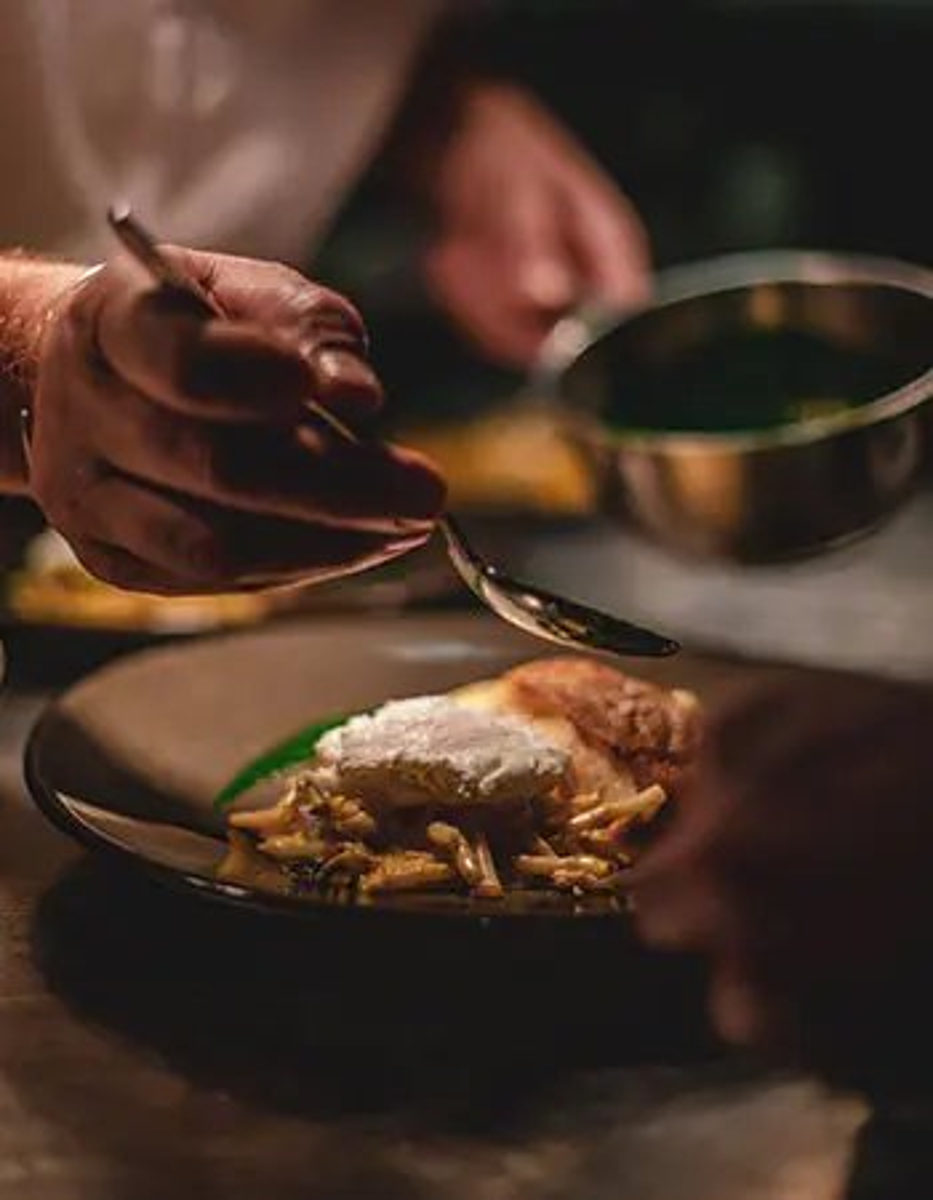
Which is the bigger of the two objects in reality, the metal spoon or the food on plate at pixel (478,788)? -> The metal spoon.
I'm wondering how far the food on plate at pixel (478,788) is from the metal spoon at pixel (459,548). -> 7.2 centimetres.
